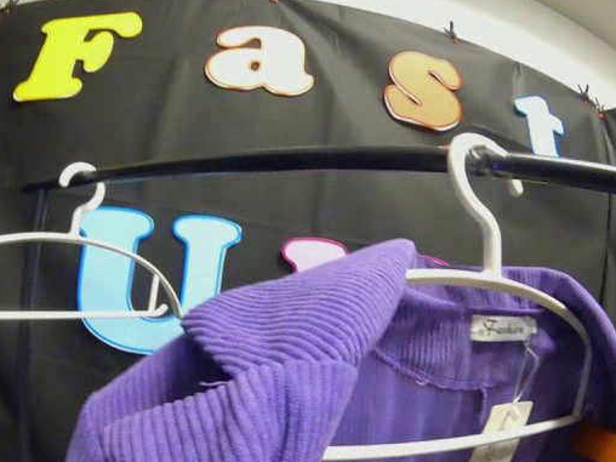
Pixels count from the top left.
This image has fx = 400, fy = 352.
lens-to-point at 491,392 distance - 7.7 inches
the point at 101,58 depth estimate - 28.7 inches
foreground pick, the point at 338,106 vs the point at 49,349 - the point at 49,349
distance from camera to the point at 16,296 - 24.7 inches
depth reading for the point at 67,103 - 27.6 inches
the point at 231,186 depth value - 28.7 inches
